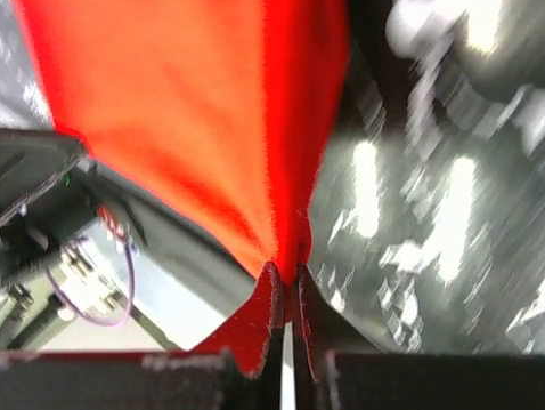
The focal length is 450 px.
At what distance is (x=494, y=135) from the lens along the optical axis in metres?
0.117

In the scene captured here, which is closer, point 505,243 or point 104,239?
point 505,243

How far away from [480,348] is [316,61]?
0.140m

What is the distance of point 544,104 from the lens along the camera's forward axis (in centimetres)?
10.3

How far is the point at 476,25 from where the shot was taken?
0.338 feet

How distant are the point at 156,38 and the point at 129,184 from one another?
234 mm

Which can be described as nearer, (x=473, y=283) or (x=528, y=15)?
(x=528, y=15)

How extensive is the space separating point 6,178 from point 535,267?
0.944 ft

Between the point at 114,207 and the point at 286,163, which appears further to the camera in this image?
the point at 114,207

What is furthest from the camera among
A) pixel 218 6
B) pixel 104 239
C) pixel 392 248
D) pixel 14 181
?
pixel 104 239

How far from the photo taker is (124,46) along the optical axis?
21.3cm

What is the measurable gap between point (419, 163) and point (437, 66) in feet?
0.116

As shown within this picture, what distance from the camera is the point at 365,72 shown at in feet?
0.445

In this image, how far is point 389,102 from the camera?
13.6 cm

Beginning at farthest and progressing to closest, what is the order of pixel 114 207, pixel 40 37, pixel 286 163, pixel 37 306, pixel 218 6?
pixel 37 306, pixel 114 207, pixel 40 37, pixel 218 6, pixel 286 163

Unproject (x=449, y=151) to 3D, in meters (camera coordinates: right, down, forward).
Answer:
(0.053, -0.016, 0.131)

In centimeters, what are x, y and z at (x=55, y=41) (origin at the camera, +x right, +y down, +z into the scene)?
(-12.0, -9.0, 25.3)

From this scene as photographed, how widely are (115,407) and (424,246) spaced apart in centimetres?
15.3

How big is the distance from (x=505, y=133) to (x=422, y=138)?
2.6 cm

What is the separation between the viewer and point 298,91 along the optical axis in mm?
129

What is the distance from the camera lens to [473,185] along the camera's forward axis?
0.133m

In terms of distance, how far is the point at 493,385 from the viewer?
0.031 m

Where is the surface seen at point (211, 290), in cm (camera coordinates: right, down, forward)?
(-5.8, 8.3, 43.2)
